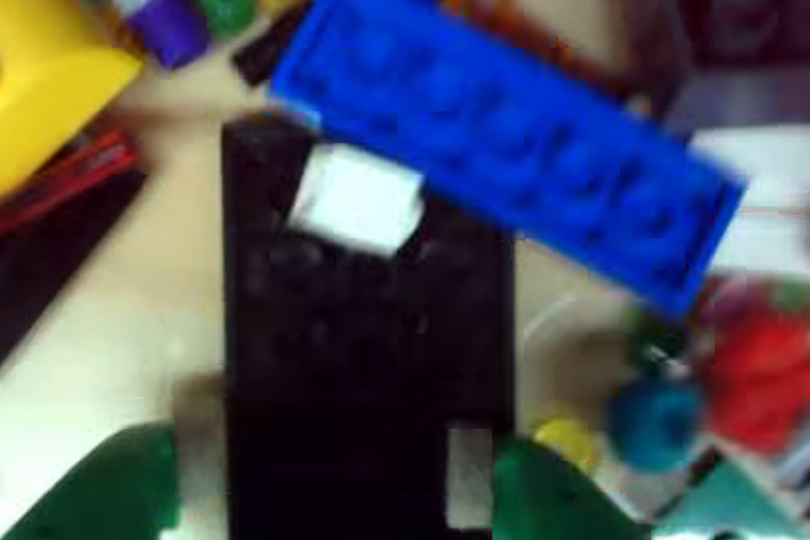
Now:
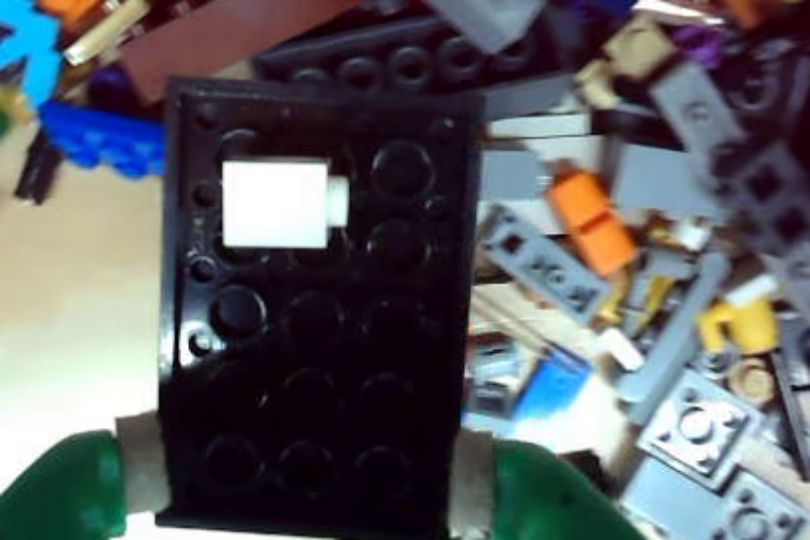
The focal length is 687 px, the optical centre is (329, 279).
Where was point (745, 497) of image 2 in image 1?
out of view
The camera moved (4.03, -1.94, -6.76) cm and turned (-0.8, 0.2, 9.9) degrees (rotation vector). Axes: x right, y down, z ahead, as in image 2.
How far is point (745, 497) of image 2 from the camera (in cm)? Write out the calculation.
Match in image 1: out of view, so can't triangulate
Depth ≈ 16.8 cm
